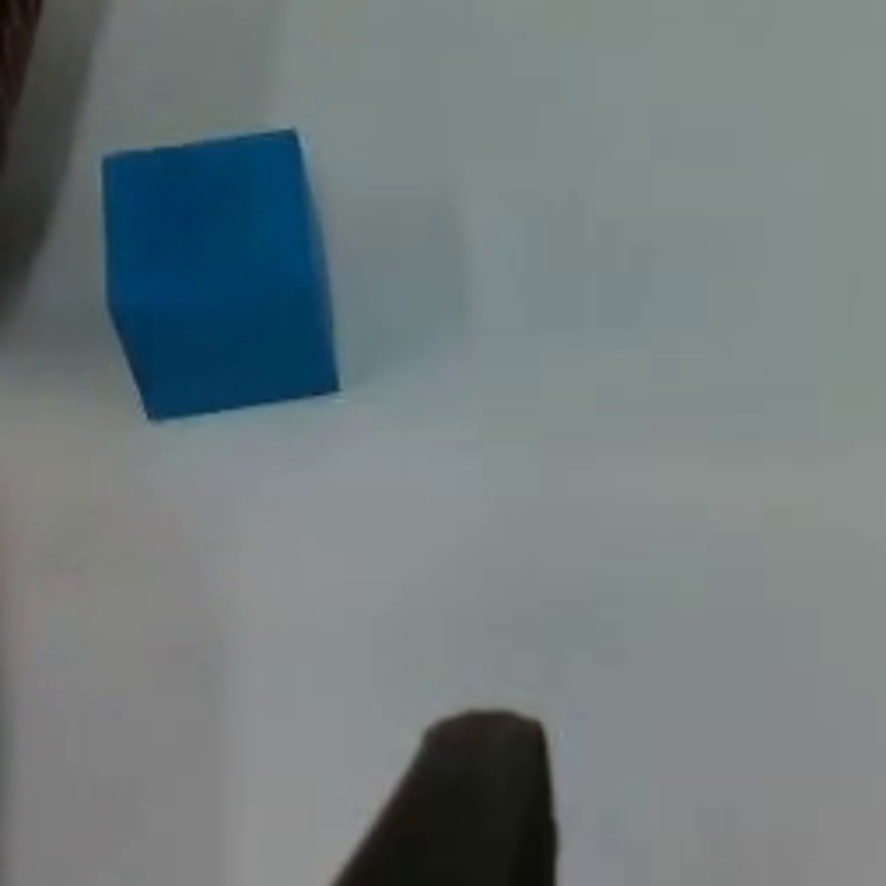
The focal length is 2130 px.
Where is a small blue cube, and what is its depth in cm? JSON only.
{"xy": [218, 302], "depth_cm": 50.8}
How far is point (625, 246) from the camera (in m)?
0.575
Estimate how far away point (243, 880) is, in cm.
46.9
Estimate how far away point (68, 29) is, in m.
0.629
